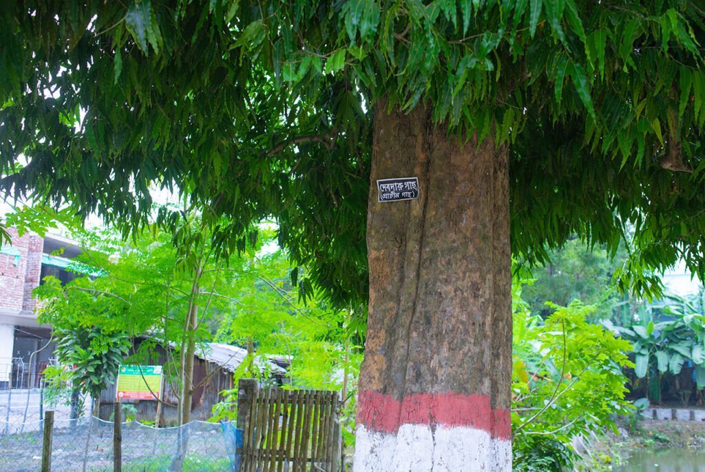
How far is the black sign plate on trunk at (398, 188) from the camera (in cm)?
361.1
